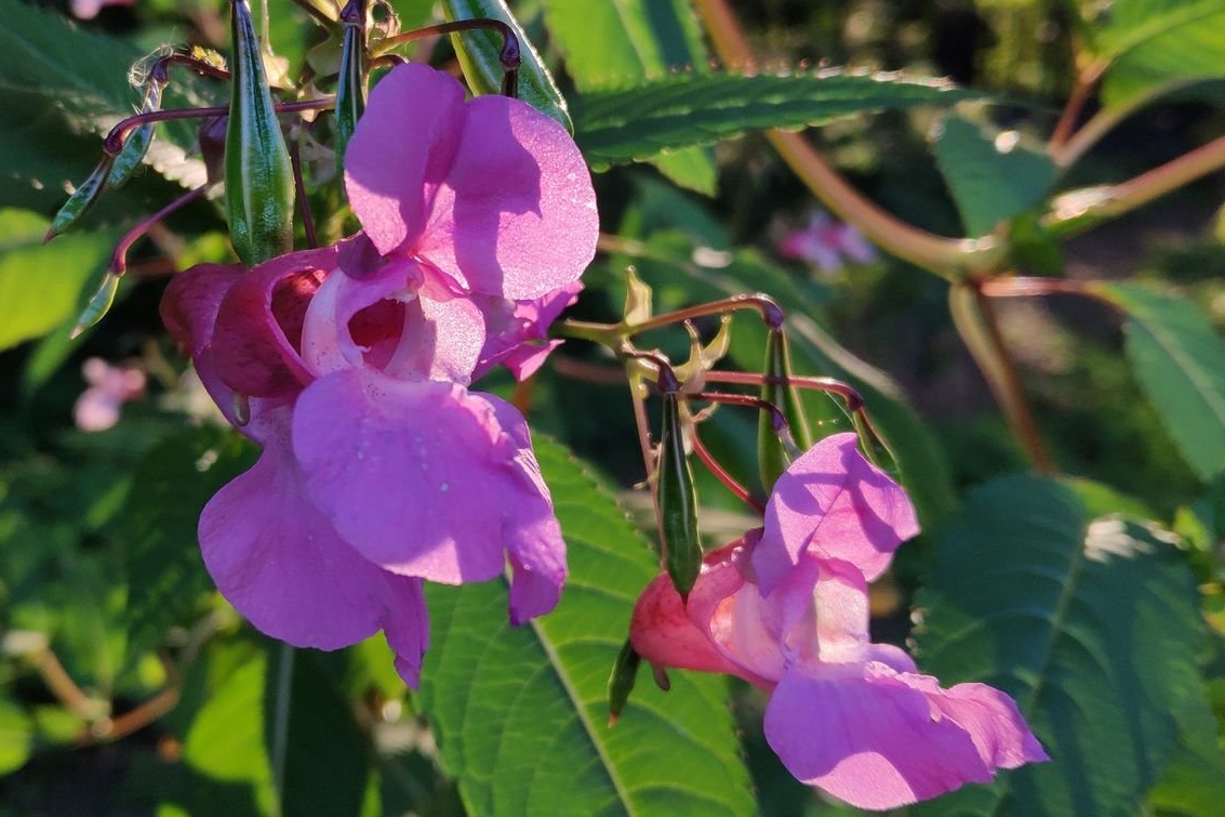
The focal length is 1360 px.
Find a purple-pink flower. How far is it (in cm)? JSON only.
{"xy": [396, 376], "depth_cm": 9.7}
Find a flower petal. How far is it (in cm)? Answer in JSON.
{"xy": [892, 735], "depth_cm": 10.1}
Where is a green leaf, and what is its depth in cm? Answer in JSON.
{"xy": [735, 109], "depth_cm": 12.8}
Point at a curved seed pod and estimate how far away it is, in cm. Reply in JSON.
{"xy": [254, 143], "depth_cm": 9.4}
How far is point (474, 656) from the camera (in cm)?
13.6
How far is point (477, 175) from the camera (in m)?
0.10
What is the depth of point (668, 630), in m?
0.11
